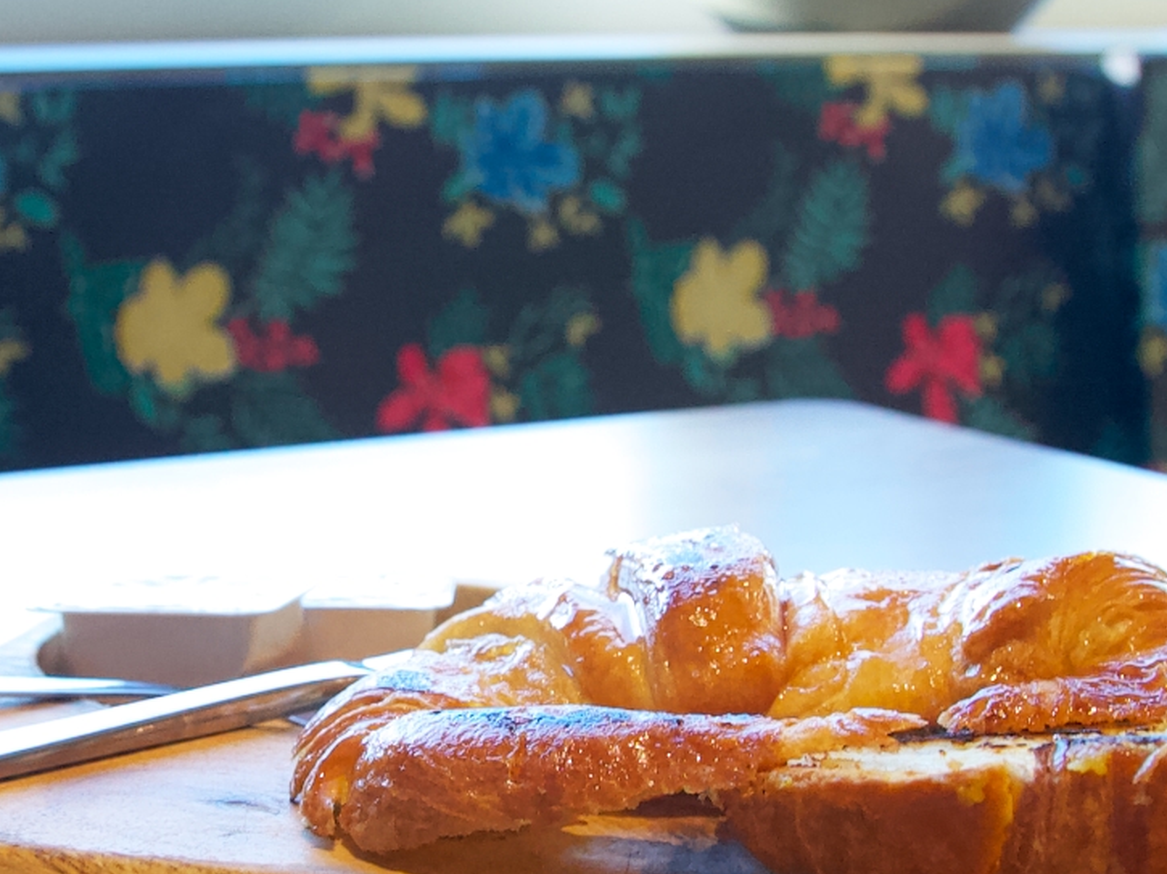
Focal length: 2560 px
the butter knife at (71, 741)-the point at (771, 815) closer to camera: The point at (771, 815)
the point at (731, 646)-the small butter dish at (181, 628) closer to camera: The point at (731, 646)
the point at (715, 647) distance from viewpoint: 36 centimetres
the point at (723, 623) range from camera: 36 centimetres
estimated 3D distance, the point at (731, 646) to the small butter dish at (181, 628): 12 centimetres
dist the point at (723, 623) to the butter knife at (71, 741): 11 centimetres
